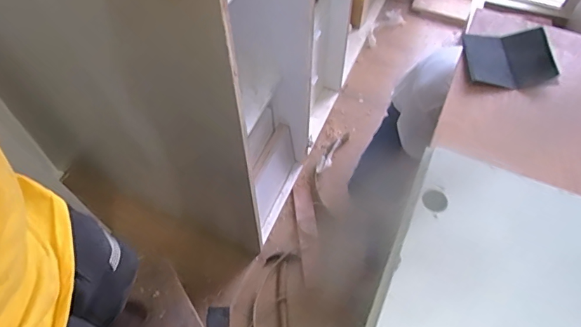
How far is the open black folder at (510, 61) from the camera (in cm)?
77.7
